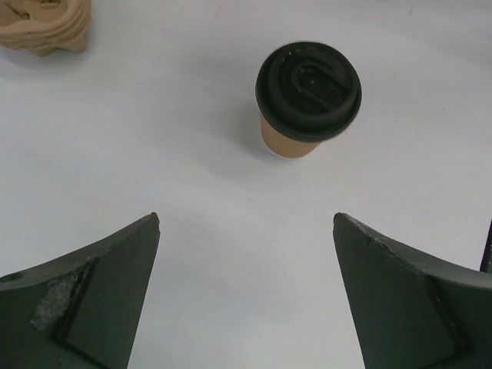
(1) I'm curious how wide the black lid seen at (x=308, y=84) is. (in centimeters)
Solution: About 9 cm
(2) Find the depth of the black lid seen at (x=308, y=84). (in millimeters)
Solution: About 243 mm
